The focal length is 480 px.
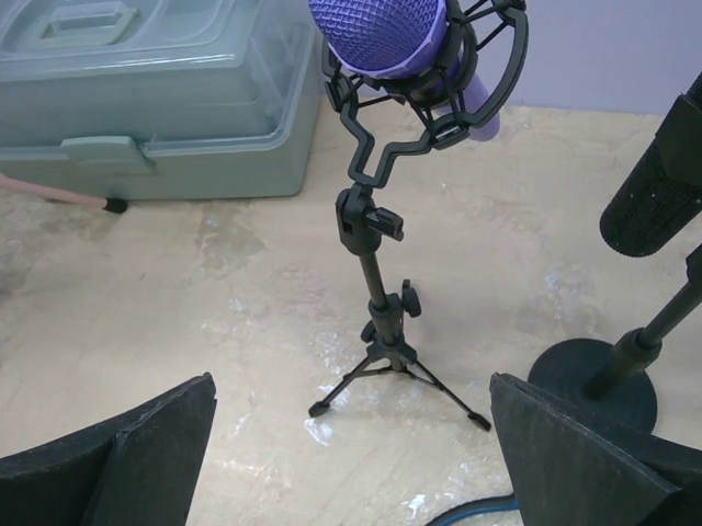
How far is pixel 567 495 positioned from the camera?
0.093 metres

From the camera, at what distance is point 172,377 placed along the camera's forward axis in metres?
0.521

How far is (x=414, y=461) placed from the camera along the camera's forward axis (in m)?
0.433

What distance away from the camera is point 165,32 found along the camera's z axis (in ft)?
1.560

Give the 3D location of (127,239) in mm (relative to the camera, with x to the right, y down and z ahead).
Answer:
(-295, -31, 632)

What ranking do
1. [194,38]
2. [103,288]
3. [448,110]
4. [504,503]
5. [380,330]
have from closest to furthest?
1. [448,110]
2. [380,330]
3. [504,503]
4. [194,38]
5. [103,288]

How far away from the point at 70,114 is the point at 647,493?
60.4cm

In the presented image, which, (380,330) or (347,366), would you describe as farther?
(347,366)

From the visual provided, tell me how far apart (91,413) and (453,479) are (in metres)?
0.388

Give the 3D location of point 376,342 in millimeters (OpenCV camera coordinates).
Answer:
(22, 67, 399)

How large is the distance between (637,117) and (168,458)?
0.659m

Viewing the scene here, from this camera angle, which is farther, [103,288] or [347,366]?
[103,288]

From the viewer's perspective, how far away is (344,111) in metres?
0.236

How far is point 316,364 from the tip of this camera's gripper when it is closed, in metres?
0.361

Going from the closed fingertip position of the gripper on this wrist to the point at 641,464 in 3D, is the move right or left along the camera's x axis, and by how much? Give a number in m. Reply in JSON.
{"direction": "right", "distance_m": 0.044}

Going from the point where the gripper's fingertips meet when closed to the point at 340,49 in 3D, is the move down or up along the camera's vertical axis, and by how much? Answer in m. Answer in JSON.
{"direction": "up", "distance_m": 0.123}

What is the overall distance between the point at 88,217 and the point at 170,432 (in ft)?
2.141

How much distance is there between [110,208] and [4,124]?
0.146 meters

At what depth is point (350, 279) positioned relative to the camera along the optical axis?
0.541 metres

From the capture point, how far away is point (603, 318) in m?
0.466

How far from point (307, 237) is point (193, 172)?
15.6 cm

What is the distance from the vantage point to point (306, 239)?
58.0cm

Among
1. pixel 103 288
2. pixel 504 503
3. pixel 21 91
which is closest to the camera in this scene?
pixel 504 503

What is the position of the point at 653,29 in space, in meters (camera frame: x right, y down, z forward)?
(0.320, -0.248, 0.496)

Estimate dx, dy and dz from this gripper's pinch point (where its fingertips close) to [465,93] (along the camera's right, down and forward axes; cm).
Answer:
(5.3, -11.7, 7.5)

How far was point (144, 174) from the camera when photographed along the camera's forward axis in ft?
1.914
